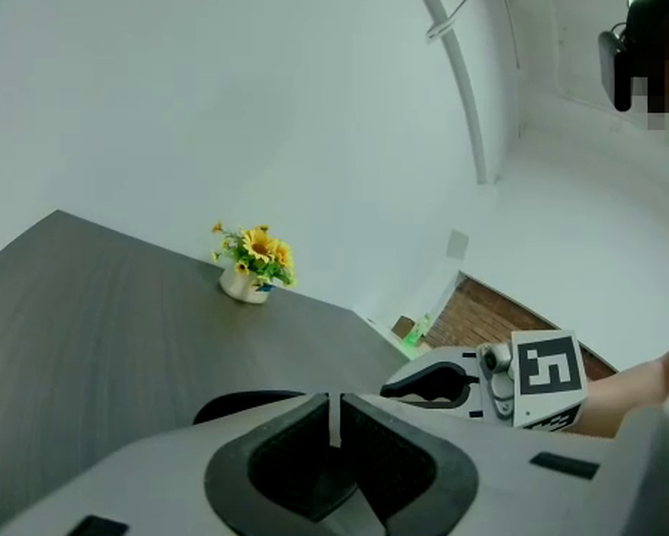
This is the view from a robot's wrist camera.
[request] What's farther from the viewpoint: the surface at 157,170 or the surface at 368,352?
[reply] surface at 368,352
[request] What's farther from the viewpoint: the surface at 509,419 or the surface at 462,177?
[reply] surface at 462,177
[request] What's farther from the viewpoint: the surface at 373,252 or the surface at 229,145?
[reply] surface at 373,252
